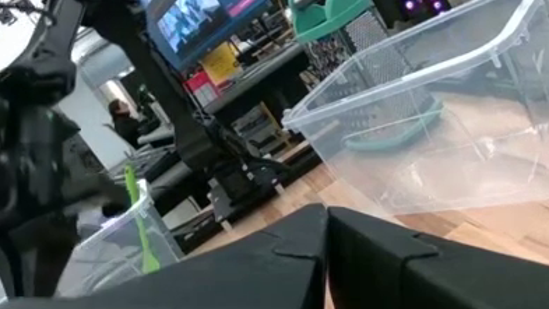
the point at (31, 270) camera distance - 15 inches
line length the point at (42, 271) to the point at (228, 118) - 31 inches
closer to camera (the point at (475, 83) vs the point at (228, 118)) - the point at (475, 83)
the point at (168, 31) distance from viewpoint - 56 inches
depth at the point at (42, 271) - 15 inches
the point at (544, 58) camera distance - 15 inches
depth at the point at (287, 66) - 48 inches
